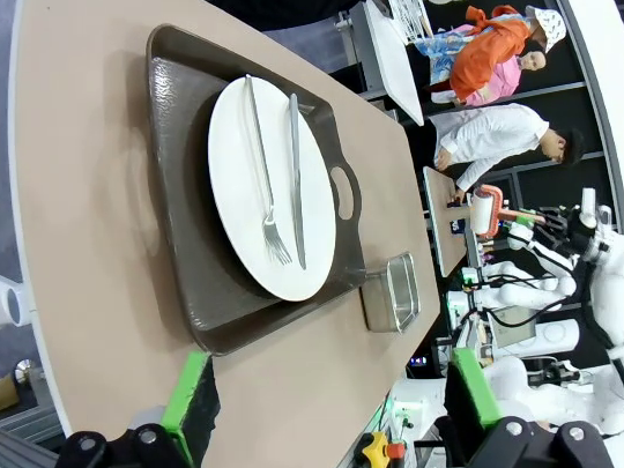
Distance from camera: which is greater, the surface at column 171, row 267 or the surface at column 306, row 75? Reply in plain English. Answer: Probably the surface at column 306, row 75.
Distance from camera: which is greater, the surface at column 371, row 111 or the surface at column 213, row 54? Reply in plain English. Answer: Probably the surface at column 371, row 111.
Distance from camera: which is greater, the tray at column 178, row 134 or the surface at column 108, row 108? Reply in plain English. Answer: Probably the tray at column 178, row 134.
Distance of the surface at column 225, row 193 from the lens? Report lengths in cm. No need to be exact. Reply in plain English. Answer: Roughly 38 cm from the viewpoint.
Could you work out the distance between the tray at column 178, row 134 and the surface at column 261, row 363? Report lengths in cm. No need to be exact. Reply in plain English. Answer: Straight line: 24 cm.
